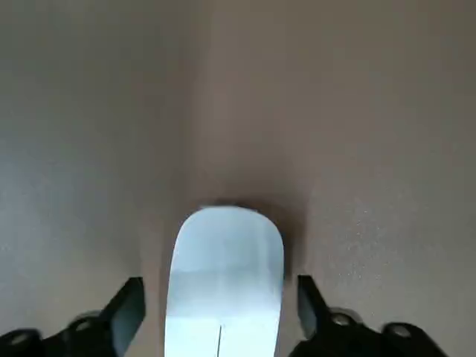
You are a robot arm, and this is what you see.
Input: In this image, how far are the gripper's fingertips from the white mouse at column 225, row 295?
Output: 1.2 cm
